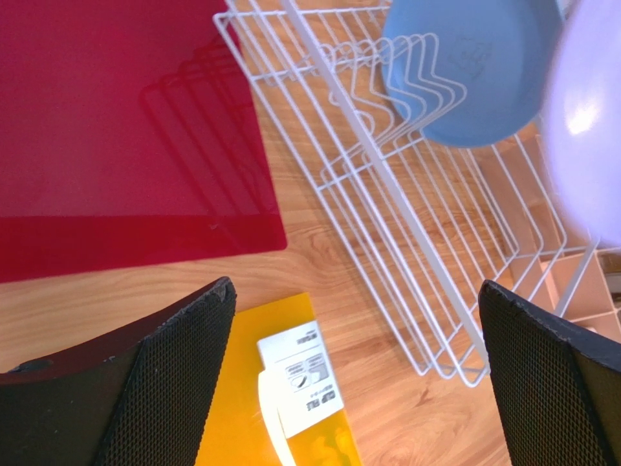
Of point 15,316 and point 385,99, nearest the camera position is point 15,316.
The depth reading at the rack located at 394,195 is 29.4 cm.
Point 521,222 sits 54.2 cm from the camera.
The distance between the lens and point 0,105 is 27.8 cm.
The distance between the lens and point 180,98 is 35.1 cm.
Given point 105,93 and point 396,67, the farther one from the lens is point 396,67.
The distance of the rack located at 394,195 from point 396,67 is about 26.1 cm.
